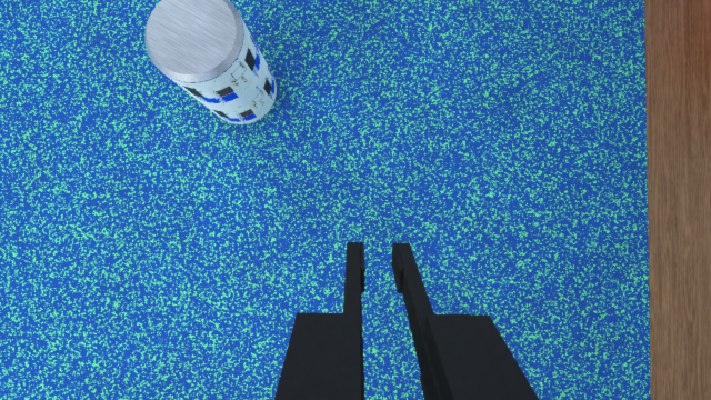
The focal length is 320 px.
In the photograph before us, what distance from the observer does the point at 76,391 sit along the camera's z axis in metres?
0.325

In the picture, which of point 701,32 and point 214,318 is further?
point 701,32

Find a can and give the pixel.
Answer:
[211, 57]

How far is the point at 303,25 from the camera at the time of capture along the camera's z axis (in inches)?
13.88

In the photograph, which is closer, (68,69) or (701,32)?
(68,69)

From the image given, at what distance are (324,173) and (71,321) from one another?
11.79 inches

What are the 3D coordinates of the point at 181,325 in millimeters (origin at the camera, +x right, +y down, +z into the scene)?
(-178, 128, 329)

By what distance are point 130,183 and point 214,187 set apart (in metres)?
0.089

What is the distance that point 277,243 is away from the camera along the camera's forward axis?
33.5 cm

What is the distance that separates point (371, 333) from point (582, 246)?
0.237 m

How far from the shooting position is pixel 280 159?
34.2cm

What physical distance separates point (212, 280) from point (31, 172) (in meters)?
0.225

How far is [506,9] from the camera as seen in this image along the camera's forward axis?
1.161 feet

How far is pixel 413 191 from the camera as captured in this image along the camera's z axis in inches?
13.36

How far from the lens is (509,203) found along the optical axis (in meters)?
0.338

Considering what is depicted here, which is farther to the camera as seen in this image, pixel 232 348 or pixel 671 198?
pixel 671 198

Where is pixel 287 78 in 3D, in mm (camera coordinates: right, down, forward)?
(-74, -131, 348)

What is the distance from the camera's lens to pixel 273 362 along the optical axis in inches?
12.86
